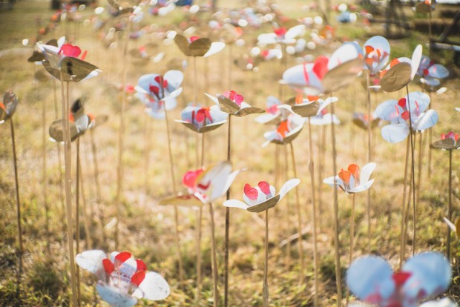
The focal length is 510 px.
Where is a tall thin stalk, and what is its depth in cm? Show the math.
Pixel: (298, 216)
Edges: (291, 142), (301, 282)
Apparent size = √((301 − 291)² + (282 − 142)²) = 140 px
Physical size ≈ 33.7 cm
Distance from the camera = focal length × physical size / apparent size = 510 × 33.7 / 140 = 122.8 cm
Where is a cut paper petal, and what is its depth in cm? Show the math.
Pixel: (370, 278)
Edges: (346, 272), (394, 283)
Apparent size = √((394 − 346)² + (283 − 272)²) = 49 px
Physical size ≈ 6.3 cm
Distance from the camera = focal length × physical size / apparent size = 510 × 6.3 / 49 = 65.6 cm
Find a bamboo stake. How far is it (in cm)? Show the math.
Pixel: (122, 133)
Edges: (115, 247), (128, 18)
Apparent size = √((128 − 115)² + (247 − 18)²) = 229 px
Physical size ≈ 63.7 cm
Distance from the camera = focal length × physical size / apparent size = 510 × 63.7 / 229 = 141.9 cm
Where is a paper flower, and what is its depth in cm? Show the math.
Pixel: (326, 71)
Edges: (283, 83), (362, 58)
Apparent size = √((362 − 283)² + (83 − 58)²) = 83 px
Physical size ≈ 12.3 cm
Distance from the camera = focal length × physical size / apparent size = 510 × 12.3 / 83 = 75.6 cm
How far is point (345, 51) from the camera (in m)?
0.752
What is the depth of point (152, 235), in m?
1.624
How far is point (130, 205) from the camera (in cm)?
177.8
